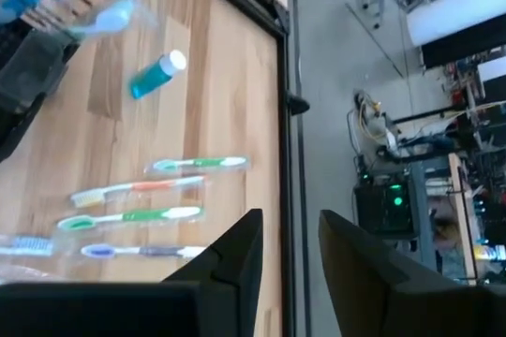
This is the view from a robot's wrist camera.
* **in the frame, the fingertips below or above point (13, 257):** above
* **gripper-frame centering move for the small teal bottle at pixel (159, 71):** left 127 millimeters, up 39 millimeters
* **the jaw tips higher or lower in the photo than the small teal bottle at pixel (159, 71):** lower
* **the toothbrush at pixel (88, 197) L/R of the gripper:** left
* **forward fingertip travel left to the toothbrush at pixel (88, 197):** 194 millimeters
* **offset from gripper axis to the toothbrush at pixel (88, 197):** left 195 millimeters, down 85 millimeters
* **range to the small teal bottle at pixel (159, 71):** 344 millimeters
